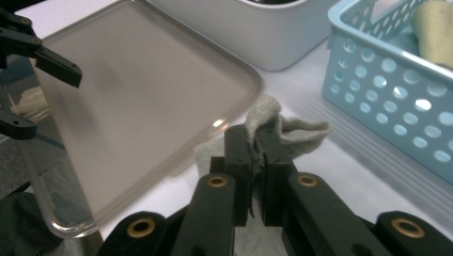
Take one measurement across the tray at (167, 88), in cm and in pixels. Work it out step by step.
Actual size ≈ 23.4 cm
Edge pixels: (28, 162), (209, 41)
Size in pixels = √((209 − 28)² + (162 − 41)²) = 218 px
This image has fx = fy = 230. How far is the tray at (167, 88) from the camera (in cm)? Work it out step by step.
Depth = focal length × actual size ÷ size in pixels = 230 × 23.4 ÷ 218 = 24.7 cm
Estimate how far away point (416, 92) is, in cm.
14.8
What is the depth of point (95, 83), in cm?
27.9
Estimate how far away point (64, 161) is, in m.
0.223
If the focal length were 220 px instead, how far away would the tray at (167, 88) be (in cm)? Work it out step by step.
Depth = focal length × actual size ÷ size in pixels = 220 × 23.4 ÷ 218 = 23.6 cm
